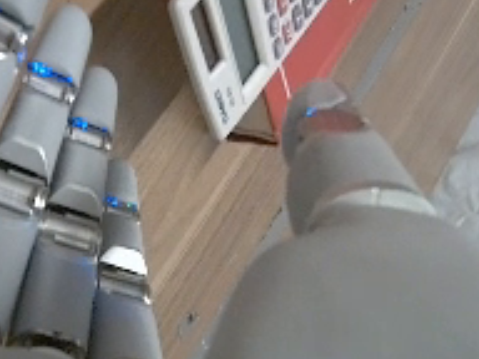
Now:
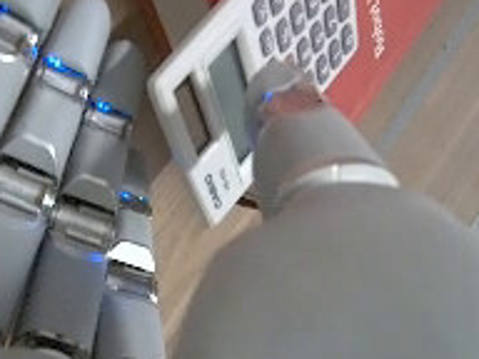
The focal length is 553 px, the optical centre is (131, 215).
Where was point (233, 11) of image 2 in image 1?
out of view
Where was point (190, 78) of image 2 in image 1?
[203, 1]
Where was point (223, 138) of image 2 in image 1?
[229, 59]
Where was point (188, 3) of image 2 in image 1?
out of view
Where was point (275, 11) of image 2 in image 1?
out of view
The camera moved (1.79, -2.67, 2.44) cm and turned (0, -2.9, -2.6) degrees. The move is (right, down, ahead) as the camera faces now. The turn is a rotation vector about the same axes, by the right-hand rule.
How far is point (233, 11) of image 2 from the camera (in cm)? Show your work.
Match in image 1: out of view, so can't triangulate
Depth ≈ 14.7 cm
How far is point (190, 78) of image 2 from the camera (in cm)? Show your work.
Match in image 1: (203, 1)
Lens distortion: small, but non-square pixels can throw off triangulation
Depth ≈ 14.4 cm
